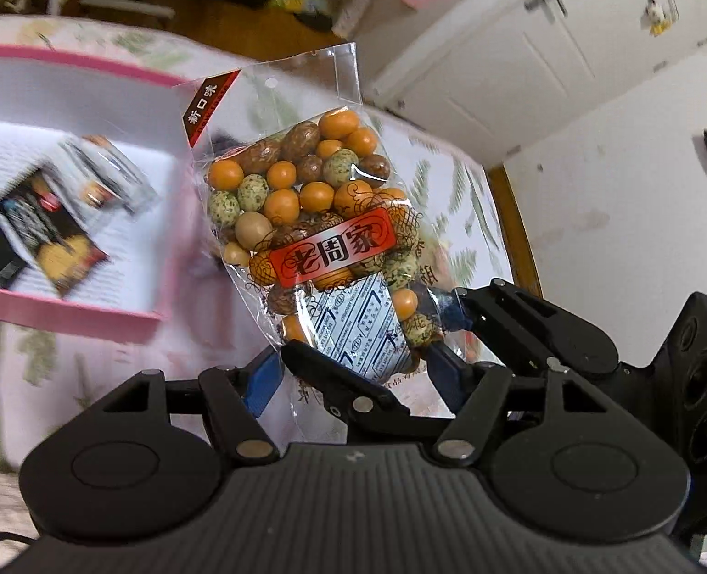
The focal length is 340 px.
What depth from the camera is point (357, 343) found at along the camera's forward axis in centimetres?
14.2

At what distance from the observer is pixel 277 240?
0.139m

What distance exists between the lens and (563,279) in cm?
148.0

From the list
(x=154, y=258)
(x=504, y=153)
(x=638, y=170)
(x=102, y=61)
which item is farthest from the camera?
(x=504, y=153)

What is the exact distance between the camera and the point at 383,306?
14.5cm

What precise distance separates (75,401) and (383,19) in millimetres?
1667

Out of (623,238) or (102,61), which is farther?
(623,238)

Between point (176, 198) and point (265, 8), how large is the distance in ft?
4.752

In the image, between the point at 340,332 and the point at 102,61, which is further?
the point at 102,61

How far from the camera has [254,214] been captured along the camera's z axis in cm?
13.8

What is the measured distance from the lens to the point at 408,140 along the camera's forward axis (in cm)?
57.6

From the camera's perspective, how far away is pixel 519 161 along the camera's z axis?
5.559 ft

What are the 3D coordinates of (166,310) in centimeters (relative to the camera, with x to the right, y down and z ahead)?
(-16.1, 2.2, 26.6)

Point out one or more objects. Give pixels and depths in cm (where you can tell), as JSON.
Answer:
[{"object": "coated-peanut bag", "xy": [312, 225], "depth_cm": 14.0}, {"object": "pink box", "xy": [73, 317]}]

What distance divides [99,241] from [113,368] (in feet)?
0.363

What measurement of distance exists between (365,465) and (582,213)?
1804 mm

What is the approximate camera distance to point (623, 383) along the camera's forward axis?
110 mm

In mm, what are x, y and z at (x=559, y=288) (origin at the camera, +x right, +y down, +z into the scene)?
(1029, 21, 1496)
